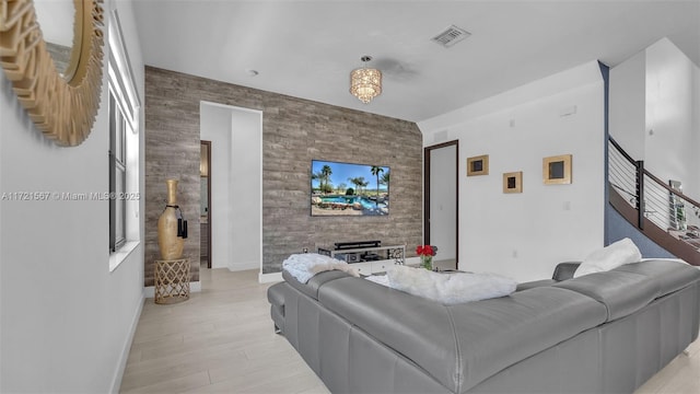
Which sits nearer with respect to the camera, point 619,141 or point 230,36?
point 230,36

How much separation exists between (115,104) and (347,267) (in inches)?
91.5

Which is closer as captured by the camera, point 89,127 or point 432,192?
point 89,127

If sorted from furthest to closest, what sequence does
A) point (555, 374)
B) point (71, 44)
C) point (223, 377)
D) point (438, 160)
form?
point (438, 160), point (223, 377), point (555, 374), point (71, 44)

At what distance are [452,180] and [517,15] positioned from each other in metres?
4.67

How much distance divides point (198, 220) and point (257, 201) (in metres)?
1.78

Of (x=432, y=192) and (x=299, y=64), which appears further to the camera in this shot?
(x=432, y=192)

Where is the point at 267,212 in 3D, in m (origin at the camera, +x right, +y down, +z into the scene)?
(-1.25, 0.24, 4.95)

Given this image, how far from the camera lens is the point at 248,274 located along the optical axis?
18.1 ft

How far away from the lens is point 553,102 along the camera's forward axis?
455 cm

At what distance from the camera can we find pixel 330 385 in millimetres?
1822

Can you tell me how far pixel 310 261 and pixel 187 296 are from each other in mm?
2558

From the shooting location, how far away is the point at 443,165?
23.9ft

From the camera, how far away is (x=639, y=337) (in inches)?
70.9

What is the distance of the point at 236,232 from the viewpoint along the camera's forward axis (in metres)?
5.98

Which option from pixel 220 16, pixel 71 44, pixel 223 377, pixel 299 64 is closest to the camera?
pixel 71 44

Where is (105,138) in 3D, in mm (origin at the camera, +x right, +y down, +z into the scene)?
(-1357, -325, 1818)

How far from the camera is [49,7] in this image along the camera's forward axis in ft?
2.98

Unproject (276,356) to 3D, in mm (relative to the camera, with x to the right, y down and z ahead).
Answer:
(-569, 1226, 2523)

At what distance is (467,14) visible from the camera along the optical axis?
2988 mm

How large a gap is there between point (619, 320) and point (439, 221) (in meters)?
5.44

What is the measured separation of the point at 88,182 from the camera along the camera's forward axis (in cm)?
144

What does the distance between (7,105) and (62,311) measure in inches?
28.0
